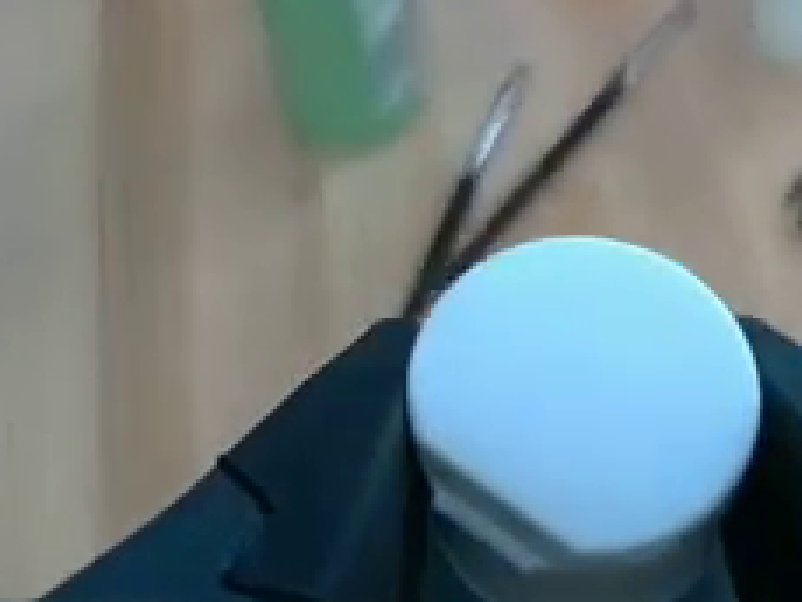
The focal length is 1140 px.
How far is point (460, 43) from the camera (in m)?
0.418
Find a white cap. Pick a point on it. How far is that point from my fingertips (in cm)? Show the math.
Where the fingertips would meet: pixel (585, 374), depth ≈ 10.9 cm
White cap: pixel (583, 372), depth ≈ 8.5 cm
Forward = object depth - fingertip depth = 8.5 - 10.9 = -2.4 cm
Right of the fingertips ≈ -0.3 cm
Down from the fingertips ≈ -0.4 cm
Straight-line distance = √(forward² + right² + down²) = √((-2.4)² + (-0.3)² + (-0.4)²) = 2.5 cm
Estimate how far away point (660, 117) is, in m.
0.389
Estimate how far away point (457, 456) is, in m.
0.082
